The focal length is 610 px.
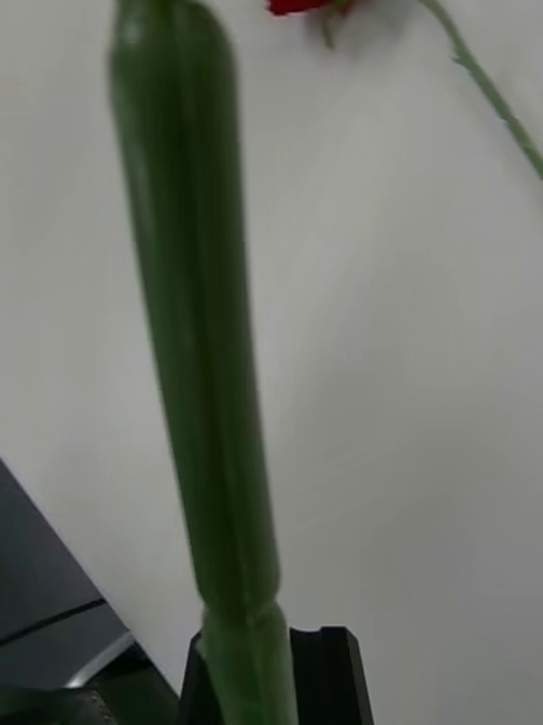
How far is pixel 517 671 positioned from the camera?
0.301m

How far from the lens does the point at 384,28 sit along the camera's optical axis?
0.320m

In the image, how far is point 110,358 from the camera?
48.2 centimetres

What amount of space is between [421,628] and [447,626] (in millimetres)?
16

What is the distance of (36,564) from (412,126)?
204.6 centimetres

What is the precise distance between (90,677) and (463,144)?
663 mm

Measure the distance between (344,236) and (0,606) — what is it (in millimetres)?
2288

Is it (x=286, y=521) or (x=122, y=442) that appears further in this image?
(x=122, y=442)

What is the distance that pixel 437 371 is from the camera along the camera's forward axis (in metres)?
0.316

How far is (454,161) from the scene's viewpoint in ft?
0.994

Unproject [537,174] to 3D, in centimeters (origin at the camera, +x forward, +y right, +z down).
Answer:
(28.0, 12.4, -8.8)

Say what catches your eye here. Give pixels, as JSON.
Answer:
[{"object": "green stem", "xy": [194, 310]}]

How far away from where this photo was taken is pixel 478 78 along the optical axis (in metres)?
0.286

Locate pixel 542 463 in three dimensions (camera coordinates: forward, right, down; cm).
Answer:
(28.7, 12.7, 4.7)

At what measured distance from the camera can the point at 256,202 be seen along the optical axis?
0.382m

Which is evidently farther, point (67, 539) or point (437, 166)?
point (67, 539)

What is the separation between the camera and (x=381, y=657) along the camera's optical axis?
347mm

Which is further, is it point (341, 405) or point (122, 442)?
point (122, 442)
